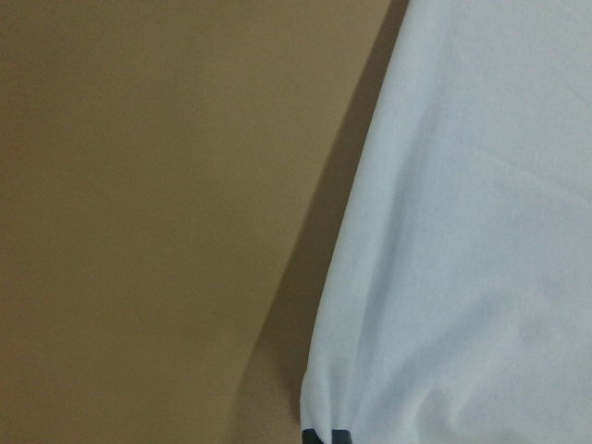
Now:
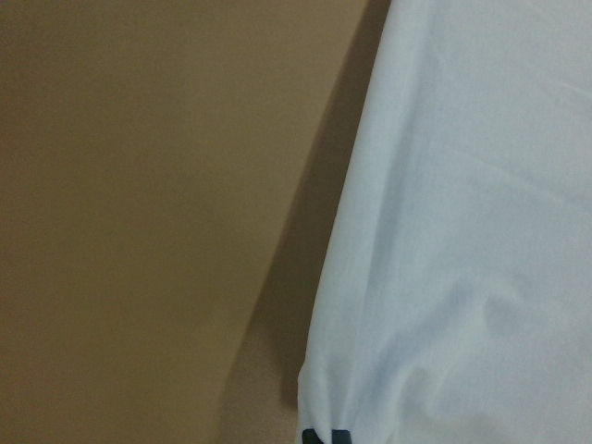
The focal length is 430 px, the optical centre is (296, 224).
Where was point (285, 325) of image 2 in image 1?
[298, 332]
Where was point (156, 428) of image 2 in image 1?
[167, 433]
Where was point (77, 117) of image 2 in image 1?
[96, 121]
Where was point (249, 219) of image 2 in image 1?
[263, 225]
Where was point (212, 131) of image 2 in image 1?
[228, 137]
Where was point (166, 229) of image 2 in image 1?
[181, 234]
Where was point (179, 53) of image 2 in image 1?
[198, 59]
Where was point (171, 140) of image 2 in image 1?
[188, 145]
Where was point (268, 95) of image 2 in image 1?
[285, 101]
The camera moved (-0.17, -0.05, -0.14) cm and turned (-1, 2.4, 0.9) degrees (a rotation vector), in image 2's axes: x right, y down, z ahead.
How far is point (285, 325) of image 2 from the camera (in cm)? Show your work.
In image 1: (298, 332)
Lens distortion: small
Corrected for the turn = (298, 332) rotated by (1, -2.4, -0.9) degrees = (282, 324)
Shift in x = 282 - 285 = -3 px, too small to triangulate
Depth by eye ≈ 18.9 cm
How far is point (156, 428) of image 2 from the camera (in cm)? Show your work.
In image 1: (167, 433)
Lens distortion: small
Corrected for the turn = (167, 433) rotated by (1, -2.4, -0.9) degrees = (152, 429)
Shift in x = 152 - 156 = -4 px, too small to triangulate
Depth by eye ≈ 18.0 cm
